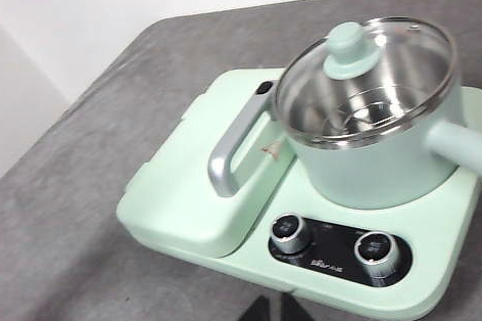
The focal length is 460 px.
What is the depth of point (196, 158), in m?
0.506
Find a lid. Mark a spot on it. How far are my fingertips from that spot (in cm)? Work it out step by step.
Where the fingertips would meet: pixel (276, 310), depth ≈ 12.3 cm
Lid: pixel (358, 88), depth ≈ 38.2 cm
Forward = object depth − fingertip depth = 38.2 − 12.3 = 25.9 cm
Right of the fingertips ≈ 7.1 cm
Down from the fingertips ≈ -12.2 cm
Total distance = √(forward² + right² + down²) = √(25.9² + 7.1² + (-12.2)²) = 29.5 cm
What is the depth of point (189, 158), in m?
0.512
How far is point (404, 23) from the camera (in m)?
0.398
